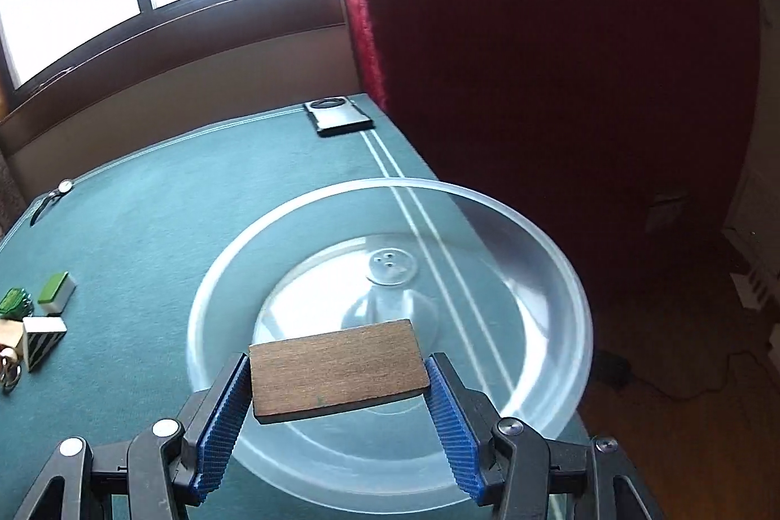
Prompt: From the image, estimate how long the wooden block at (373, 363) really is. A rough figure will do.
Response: Around 6 cm.

